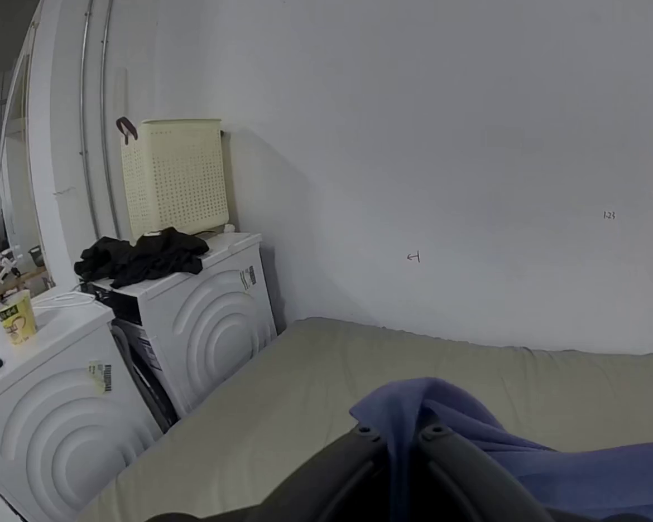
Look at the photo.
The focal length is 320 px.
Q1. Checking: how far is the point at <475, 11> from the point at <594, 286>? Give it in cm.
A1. 98.0 cm

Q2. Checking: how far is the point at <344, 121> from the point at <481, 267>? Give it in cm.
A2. 70.4 cm

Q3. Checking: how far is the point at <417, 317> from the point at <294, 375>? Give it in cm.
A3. 51.1 cm

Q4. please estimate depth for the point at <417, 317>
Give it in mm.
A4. 1155 mm

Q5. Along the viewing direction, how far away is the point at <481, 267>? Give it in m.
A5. 0.965 m

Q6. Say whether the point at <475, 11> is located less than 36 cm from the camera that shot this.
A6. nope

